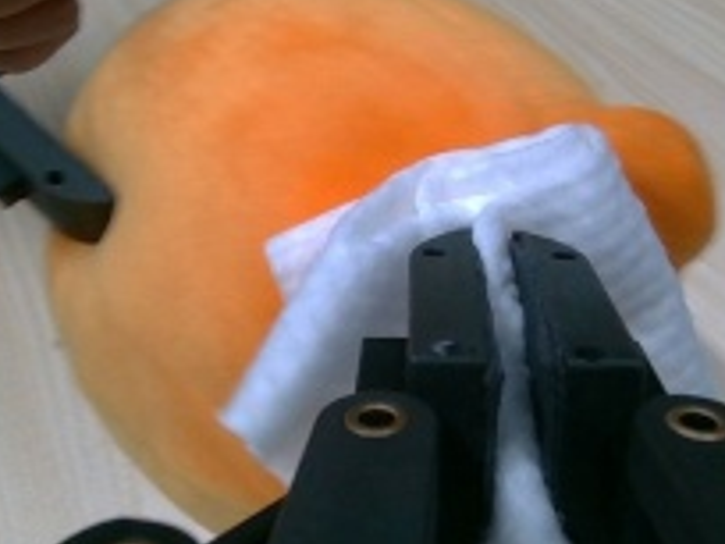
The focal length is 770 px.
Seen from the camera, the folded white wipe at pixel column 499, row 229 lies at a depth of 11.5cm.
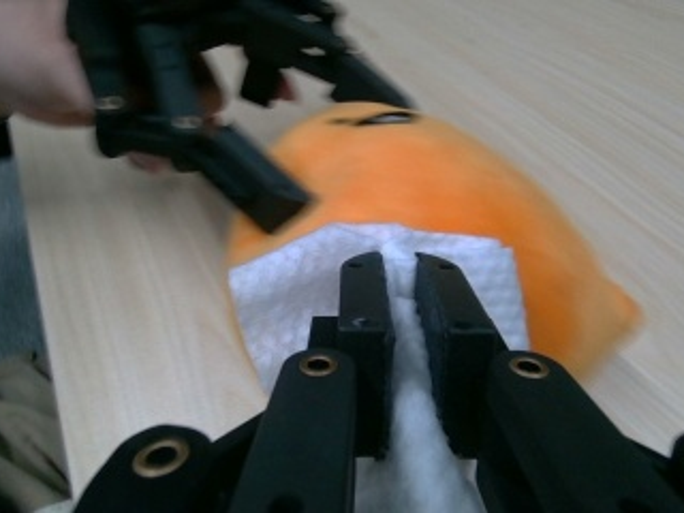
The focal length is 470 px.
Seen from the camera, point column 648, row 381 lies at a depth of 18.7cm.
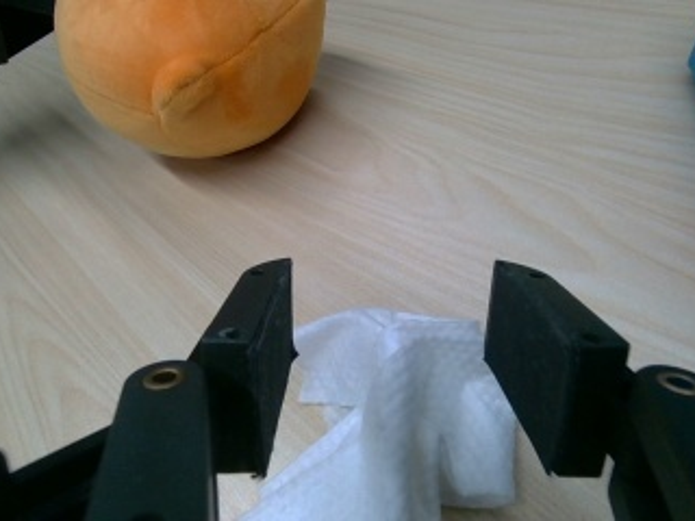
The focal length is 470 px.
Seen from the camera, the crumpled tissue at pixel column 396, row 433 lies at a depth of 12.8cm.
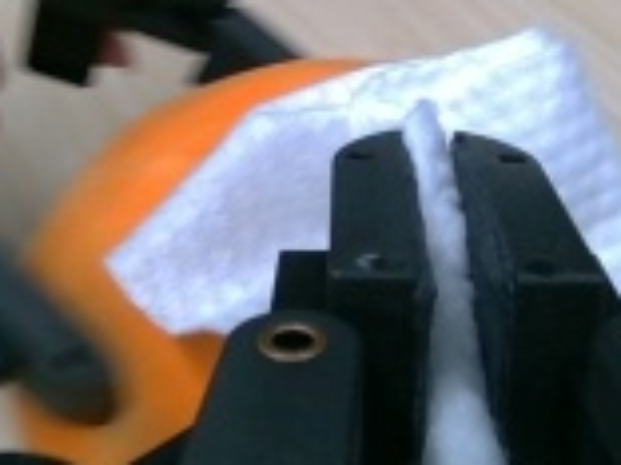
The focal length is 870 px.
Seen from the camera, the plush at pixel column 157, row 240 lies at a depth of 11.3cm.
